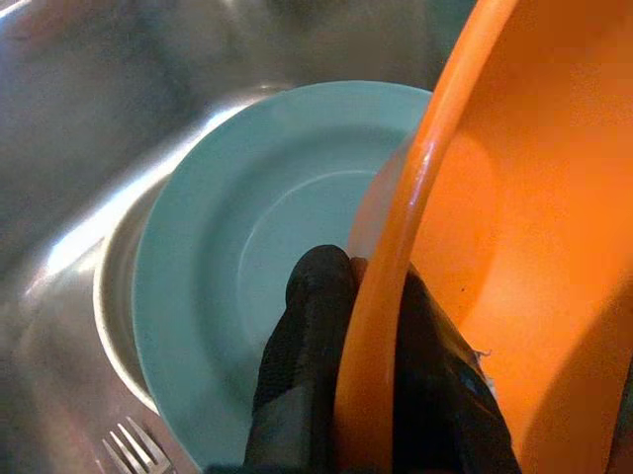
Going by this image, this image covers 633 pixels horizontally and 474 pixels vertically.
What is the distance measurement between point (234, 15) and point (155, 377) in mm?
256

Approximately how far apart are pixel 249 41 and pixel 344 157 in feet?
0.45

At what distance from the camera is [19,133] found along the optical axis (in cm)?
25.6

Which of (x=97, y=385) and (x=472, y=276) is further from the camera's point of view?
(x=97, y=385)

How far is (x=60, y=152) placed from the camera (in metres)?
0.28

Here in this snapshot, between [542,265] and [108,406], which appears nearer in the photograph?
[542,265]

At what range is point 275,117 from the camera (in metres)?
0.23

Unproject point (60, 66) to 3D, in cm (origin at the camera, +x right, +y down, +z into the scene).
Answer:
(-16.8, -11.3, 25.6)

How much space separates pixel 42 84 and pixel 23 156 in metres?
0.05

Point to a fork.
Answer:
(156, 467)

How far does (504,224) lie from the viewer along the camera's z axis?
0.500 ft

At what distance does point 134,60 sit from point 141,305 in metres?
0.20

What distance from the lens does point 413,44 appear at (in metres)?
0.24

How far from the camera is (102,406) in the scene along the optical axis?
23.4 centimetres

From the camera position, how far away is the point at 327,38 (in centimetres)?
28.2

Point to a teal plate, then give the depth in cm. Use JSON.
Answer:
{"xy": [226, 248], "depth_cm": 20.7}

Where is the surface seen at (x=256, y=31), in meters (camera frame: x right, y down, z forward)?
(-0.048, -0.158, 0.299)

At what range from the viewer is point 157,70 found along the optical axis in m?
0.30

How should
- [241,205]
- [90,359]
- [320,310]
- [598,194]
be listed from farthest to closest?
[90,359]
[241,205]
[598,194]
[320,310]
